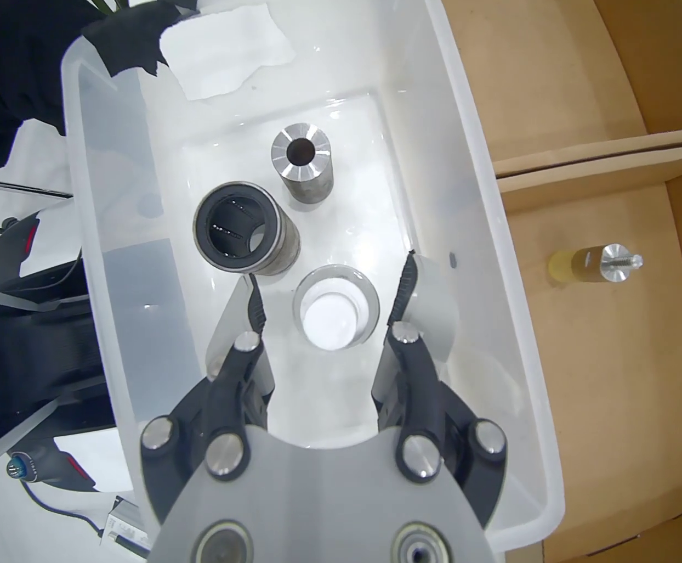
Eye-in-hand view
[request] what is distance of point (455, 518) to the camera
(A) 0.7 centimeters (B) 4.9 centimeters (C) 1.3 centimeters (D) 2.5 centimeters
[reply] (B)
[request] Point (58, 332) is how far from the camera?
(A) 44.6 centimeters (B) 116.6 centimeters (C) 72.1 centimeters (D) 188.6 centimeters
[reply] (A)
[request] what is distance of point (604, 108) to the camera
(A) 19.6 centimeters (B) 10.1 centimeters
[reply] (A)
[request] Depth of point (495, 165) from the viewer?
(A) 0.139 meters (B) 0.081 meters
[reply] (A)
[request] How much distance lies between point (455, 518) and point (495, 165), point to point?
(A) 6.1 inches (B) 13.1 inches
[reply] (A)
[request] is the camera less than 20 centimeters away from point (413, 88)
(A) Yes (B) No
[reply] (A)
